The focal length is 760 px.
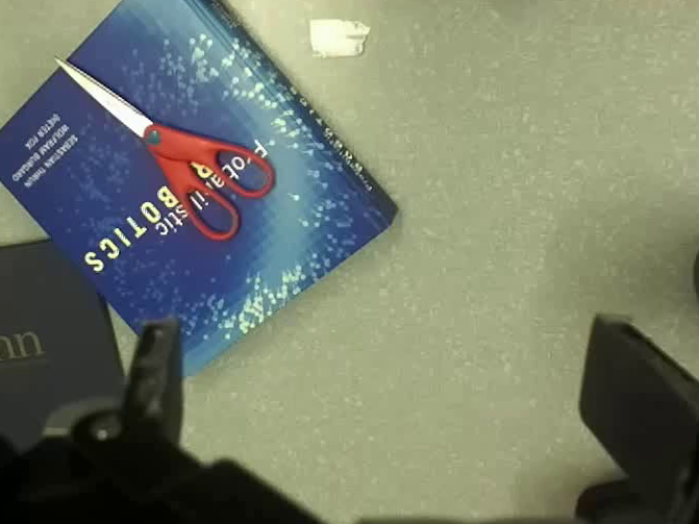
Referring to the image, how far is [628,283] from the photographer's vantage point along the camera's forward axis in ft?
1.858

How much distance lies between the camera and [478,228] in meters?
0.564

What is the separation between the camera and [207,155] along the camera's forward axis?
52.9 cm

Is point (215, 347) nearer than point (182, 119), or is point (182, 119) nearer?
point (182, 119)

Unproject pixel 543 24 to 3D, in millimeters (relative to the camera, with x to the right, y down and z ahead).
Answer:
(123, -154, 517)

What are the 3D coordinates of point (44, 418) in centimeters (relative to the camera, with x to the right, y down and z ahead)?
(-27.1, 14.0, 65.0)

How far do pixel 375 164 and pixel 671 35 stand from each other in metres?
0.199

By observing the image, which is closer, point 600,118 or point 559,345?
point 600,118

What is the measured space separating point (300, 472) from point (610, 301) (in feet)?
0.913

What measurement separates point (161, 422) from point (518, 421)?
52.0 centimetres

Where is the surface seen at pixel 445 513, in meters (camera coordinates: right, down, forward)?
(0.075, 0.204, 0.642)

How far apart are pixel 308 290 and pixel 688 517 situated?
0.502 metres

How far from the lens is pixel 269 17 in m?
0.529

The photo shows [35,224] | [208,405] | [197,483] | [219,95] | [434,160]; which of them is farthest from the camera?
[208,405]

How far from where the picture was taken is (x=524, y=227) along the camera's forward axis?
1.841ft

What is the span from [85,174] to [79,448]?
0.479 m

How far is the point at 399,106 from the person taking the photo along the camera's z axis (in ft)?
1.778

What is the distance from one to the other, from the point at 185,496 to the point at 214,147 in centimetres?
45.5

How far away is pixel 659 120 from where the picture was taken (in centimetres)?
53.0

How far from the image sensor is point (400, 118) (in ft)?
1.786

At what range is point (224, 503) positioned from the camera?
0.298 feet

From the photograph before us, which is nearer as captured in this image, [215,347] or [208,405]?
[215,347]

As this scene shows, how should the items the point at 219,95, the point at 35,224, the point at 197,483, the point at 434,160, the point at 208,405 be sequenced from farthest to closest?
the point at 208,405, the point at 35,224, the point at 434,160, the point at 219,95, the point at 197,483
